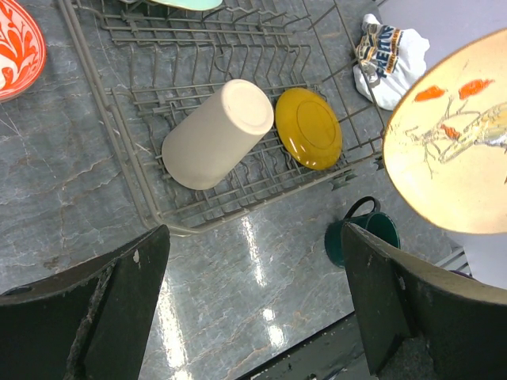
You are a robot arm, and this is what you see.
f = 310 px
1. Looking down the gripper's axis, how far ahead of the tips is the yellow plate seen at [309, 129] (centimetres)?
32.3 cm ahead.
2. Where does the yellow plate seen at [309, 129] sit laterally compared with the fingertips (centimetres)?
Estimate: 8.7 cm to the right.
